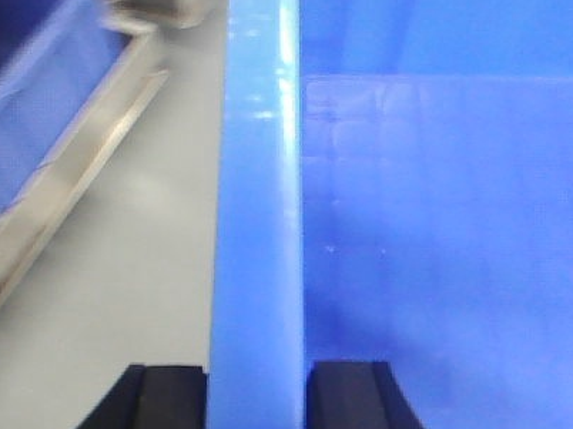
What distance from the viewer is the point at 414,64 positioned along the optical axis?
0.319 meters

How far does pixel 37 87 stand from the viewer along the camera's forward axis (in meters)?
0.993

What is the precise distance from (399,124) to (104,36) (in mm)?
908

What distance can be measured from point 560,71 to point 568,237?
0.256ft

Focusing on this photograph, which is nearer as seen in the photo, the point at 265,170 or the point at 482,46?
the point at 265,170

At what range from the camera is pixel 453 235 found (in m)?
0.294

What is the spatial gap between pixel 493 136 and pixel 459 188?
1.12 inches

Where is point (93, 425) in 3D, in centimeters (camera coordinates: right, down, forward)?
(-2.5, 2.7, 8.9)

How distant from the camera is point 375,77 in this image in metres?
0.332

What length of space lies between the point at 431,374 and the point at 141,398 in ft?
0.686

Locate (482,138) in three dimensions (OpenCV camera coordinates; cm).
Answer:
(8.3, -3.2, 30.5)

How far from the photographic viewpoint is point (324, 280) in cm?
31.6

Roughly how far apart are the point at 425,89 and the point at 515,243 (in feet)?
0.269

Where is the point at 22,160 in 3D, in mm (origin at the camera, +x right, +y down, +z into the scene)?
(-390, -80, 1017)

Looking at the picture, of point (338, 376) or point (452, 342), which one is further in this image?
point (452, 342)

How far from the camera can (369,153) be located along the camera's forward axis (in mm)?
329

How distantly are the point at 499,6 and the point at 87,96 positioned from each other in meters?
0.896

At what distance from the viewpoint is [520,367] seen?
0.270m

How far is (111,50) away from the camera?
114.3 centimetres

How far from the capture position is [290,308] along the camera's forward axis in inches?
3.87
